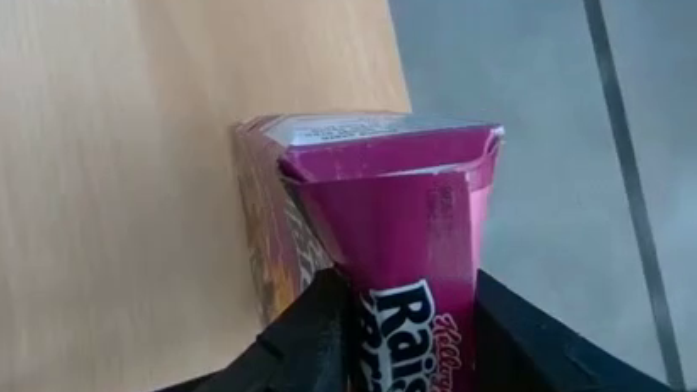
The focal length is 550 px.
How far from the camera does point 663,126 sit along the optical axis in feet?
5.951

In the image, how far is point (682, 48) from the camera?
1.887 meters

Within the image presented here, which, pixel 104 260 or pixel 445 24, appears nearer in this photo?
pixel 104 260

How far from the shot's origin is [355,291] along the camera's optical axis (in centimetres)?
8.5

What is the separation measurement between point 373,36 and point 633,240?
172.0 cm

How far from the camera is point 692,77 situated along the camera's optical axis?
6.225ft

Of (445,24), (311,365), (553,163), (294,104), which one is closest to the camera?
(311,365)

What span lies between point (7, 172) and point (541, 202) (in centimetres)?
152.8

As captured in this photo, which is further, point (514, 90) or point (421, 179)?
point (514, 90)

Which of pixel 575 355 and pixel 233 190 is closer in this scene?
pixel 575 355

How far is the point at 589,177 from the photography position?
1.643 metres

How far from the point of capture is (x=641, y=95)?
1781 mm

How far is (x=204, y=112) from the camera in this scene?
0.207 metres

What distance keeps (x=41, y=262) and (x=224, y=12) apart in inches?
4.41

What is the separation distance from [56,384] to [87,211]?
0.189 feet

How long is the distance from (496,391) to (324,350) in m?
0.027

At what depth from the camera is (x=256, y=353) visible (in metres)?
0.072

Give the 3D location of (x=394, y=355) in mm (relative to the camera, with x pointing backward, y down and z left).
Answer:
(-84, 24, -7)

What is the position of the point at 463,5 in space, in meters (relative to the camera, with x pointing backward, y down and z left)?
(-1.500, -0.520, -0.316)

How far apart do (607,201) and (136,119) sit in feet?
5.614

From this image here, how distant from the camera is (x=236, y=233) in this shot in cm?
20.8

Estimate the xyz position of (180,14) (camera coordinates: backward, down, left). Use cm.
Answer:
(-20.7, -6.8, 6.3)

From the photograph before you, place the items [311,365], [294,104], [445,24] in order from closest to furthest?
[311,365], [294,104], [445,24]
